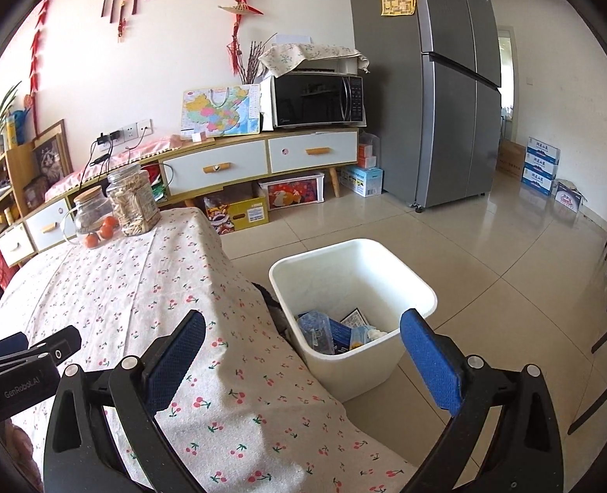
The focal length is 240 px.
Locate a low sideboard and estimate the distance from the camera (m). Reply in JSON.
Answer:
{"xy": [265, 155], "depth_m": 1.037}

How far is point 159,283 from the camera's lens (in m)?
0.310

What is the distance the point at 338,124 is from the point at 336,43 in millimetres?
608

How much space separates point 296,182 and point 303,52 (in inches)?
25.75

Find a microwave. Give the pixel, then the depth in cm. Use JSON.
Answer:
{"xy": [318, 101], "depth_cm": 94.8}

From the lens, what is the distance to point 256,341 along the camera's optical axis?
1.078 ft

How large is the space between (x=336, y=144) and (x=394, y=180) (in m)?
0.387

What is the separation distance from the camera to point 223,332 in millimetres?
247

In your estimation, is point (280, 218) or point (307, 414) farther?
point (280, 218)

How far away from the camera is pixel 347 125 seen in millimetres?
1130

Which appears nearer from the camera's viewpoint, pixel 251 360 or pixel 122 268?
pixel 251 360

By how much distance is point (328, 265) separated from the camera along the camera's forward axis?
468mm

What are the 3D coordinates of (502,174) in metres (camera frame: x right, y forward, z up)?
(2.192, 1.883, 0.798)

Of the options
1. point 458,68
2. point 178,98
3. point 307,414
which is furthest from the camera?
point 178,98

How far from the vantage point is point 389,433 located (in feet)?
1.165

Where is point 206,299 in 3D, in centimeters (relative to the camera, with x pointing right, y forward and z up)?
(-12.6, 28.8, -6.9)

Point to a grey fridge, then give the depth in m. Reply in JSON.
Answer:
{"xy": [441, 97], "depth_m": 0.796}

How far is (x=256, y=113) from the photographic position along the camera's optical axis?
1054 mm

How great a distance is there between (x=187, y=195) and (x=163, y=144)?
0.267 meters

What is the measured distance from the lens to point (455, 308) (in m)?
0.611

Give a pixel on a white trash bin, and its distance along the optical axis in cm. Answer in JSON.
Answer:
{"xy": [355, 272], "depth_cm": 49.5}
